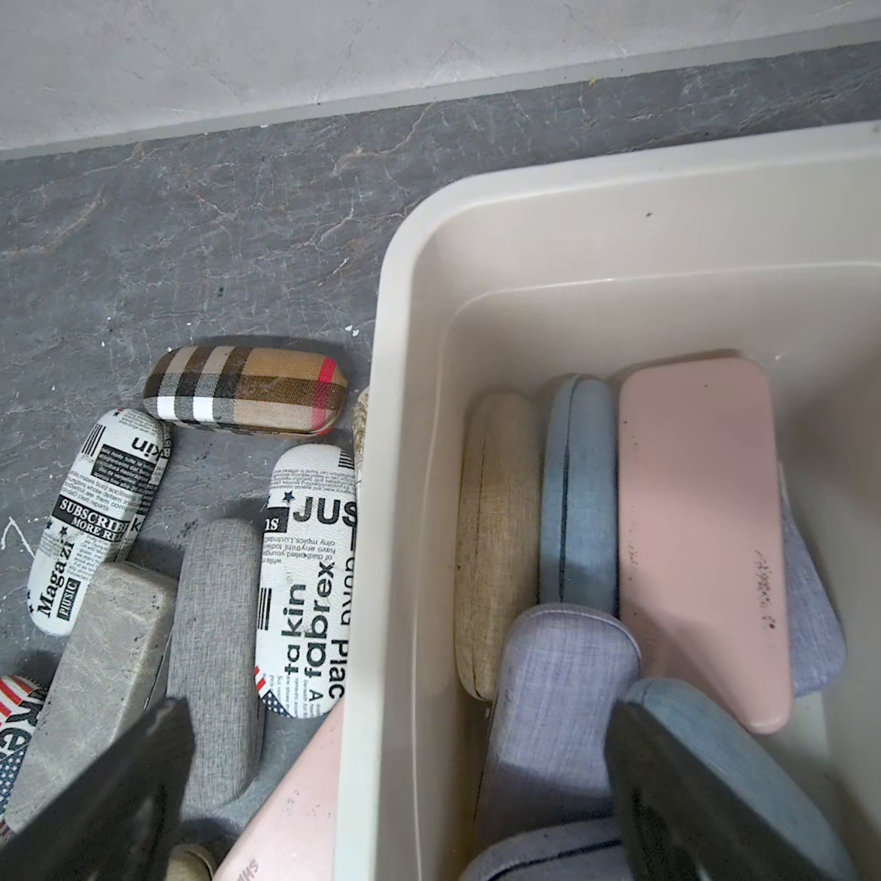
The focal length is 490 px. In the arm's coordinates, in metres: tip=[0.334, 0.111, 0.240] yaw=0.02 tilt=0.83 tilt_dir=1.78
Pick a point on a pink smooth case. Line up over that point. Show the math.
Pink smooth case: at (704, 534)
Spot straight below the gripper: (474, 667)
Offset right in the picture ≈ 0.113 m
Offset up in the picture ≈ 0.058 m
Picture right, in the arm's axes = (cos(yaw), sin(yaw)) = (cos(0.02), sin(0.02)) = (1.000, 0.020)
Picture up, in the arm's axes = (-sin(yaw), cos(yaw)) = (-0.020, 1.000)
Move = offset right × picture right + offset up × picture up = 0.113 × (1.000, 0.020) + 0.058 × (-0.020, 1.000) = (0.112, 0.060) m
Target = tip + move = (0.334, 0.111) + (0.112, 0.060) = (0.446, 0.171) m
Length of the move = √(0.112² + 0.060²) = 0.127 m
Already lined up (within 0.02 m)? 0.127 ≥ 0.02, so no
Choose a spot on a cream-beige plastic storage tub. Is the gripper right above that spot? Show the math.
Cream-beige plastic storage tub: at (678, 229)
Spot straight below the gripper: (474, 667)
Offset right in the picture ≈ 0.093 m
Offset up in the picture ≈ 0.152 m
Picture right, in the arm's axes = (cos(yaw), sin(yaw)) = (cos(0.02), sin(0.02)) = (1.000, 0.020)
Picture up, in the arm's axes = (-sin(yaw), cos(yaw)) = (-0.020, 1.000)
Move = offset right × picture right + offset up × picture up = 0.093 × (1.000, 0.020) + 0.152 × (-0.020, 1.000) = (0.090, 0.154) m
Target = tip + move = (0.334, 0.111) + (0.090, 0.154) = (0.424, 0.265) m
Length of the move = √(0.090² + 0.154²) = 0.178 m
Lined up (within 0.02 m)? 0.178 ≥ 0.02, so no
